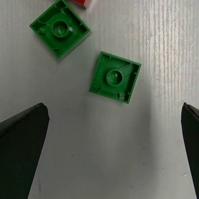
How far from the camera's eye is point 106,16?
7.80 inches

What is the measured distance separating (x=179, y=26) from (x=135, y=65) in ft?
0.17

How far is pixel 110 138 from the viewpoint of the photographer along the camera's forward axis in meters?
0.22

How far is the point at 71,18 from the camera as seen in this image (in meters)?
0.19

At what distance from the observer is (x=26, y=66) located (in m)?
0.21

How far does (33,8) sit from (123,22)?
73mm

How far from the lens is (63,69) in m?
0.21

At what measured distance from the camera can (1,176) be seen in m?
0.10

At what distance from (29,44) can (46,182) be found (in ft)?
0.39

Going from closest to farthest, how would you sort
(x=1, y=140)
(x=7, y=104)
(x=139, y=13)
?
(x=1, y=140) < (x=139, y=13) < (x=7, y=104)

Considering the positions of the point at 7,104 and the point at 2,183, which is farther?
the point at 7,104

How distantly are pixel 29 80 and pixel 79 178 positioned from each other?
95 mm

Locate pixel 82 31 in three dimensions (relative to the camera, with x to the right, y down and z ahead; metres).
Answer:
(-0.013, -0.052, 0.187)

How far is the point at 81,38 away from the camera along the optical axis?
0.601 feet

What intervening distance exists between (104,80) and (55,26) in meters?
0.06

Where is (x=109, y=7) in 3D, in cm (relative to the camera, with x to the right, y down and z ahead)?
(0.8, -7.5, 19.7)

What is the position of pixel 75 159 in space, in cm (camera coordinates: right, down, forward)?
(-2.0, 5.1, 22.2)

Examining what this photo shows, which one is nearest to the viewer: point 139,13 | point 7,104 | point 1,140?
point 1,140

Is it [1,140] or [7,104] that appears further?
[7,104]

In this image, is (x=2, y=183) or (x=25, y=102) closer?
(x=2, y=183)

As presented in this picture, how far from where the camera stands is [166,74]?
20.3 centimetres

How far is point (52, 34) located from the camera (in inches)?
7.45

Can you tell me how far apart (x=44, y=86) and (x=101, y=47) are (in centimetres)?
5.8
